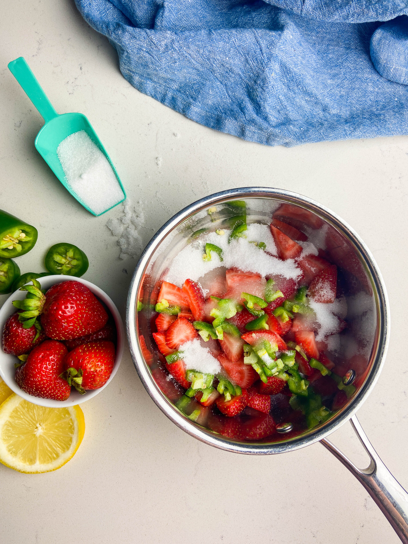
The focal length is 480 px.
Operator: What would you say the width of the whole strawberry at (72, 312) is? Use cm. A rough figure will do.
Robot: 4 centimeters
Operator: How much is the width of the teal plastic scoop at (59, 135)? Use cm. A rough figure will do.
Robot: 5 centimeters
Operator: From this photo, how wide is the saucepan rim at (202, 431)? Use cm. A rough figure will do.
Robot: 18 centimeters
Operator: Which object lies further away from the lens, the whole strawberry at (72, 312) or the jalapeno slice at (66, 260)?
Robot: The jalapeno slice
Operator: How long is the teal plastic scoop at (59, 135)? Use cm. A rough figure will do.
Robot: 14 centimeters
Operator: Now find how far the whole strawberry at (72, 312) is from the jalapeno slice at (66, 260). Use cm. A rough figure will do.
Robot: 7 centimeters
